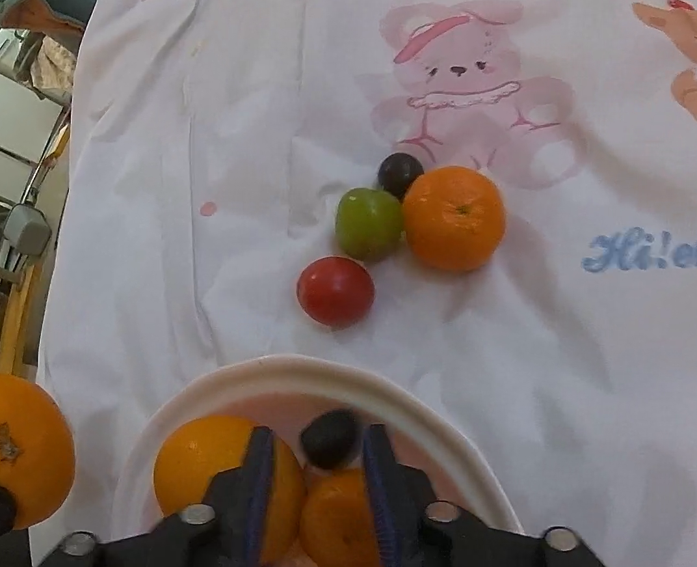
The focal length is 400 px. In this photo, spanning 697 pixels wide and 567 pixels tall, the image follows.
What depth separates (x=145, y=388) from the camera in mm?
196

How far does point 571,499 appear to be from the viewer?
0.359 ft

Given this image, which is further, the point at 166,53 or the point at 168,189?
the point at 166,53

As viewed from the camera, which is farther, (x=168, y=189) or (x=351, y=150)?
(x=168, y=189)

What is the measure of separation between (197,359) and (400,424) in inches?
4.45

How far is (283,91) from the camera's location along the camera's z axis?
0.226m

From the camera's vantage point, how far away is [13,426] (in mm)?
96

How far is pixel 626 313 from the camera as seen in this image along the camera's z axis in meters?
0.126

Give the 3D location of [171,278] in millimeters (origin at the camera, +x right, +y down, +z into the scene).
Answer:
(-100, -5, 212)

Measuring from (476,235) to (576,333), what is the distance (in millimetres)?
54

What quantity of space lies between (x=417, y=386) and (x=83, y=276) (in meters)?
0.219

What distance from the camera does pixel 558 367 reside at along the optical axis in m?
0.134

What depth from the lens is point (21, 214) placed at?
4.502 ft

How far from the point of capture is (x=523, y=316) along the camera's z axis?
0.148m

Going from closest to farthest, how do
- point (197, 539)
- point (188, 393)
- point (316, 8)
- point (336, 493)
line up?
1. point (197, 539)
2. point (336, 493)
3. point (188, 393)
4. point (316, 8)

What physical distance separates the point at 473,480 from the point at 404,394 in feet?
0.125

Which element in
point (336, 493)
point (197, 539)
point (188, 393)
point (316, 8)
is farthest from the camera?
point (316, 8)

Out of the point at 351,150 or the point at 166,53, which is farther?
the point at 166,53

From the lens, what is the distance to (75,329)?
0.210m

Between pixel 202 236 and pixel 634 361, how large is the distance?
0.219 meters

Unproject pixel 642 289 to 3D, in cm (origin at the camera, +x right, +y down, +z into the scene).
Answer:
(11.4, -0.2, 12.5)

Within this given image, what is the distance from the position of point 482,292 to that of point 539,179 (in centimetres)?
5.8

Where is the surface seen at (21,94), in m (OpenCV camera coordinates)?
(-1.924, -1.257, 1.635)
